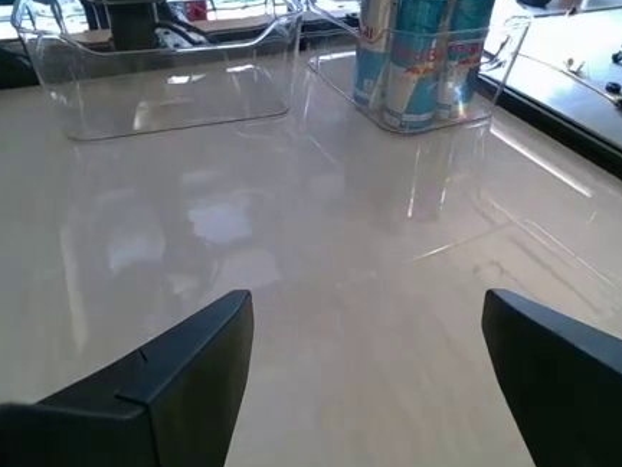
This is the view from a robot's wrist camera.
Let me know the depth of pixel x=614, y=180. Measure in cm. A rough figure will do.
The depth is 44 cm.
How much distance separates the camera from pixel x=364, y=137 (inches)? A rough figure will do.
Estimated at 19 in.
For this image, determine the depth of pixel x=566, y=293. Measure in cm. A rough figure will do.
About 32 cm from the camera.
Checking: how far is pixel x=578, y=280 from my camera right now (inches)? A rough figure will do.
I'd estimate 13 in.
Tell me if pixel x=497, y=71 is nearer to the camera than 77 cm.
Yes.
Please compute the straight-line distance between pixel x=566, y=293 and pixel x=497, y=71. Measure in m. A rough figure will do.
Just about 0.30 m.
